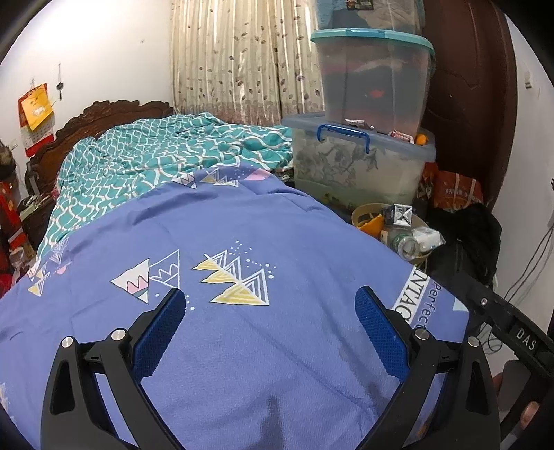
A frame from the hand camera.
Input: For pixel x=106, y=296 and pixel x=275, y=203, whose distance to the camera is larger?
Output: Pixel x=275, y=203.
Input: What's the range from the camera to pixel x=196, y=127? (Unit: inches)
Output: 55.0 inches.
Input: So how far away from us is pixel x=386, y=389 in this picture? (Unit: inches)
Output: 6.2 inches.
